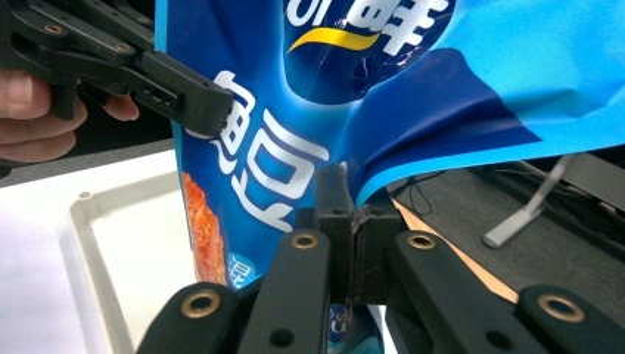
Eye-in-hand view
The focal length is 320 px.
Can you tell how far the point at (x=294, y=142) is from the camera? The point at (x=294, y=142) sits about 122 millimeters away.
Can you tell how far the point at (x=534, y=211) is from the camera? The point at (x=534, y=211) sits about 1526 millimeters away.
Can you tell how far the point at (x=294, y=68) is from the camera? The point at (x=294, y=68) sits about 110 millimeters away.
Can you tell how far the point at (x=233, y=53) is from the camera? The point at (x=233, y=53) sits about 123 millimeters away.
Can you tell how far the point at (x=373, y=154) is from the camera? The point at (x=373, y=154) sits about 95 millimeters away.
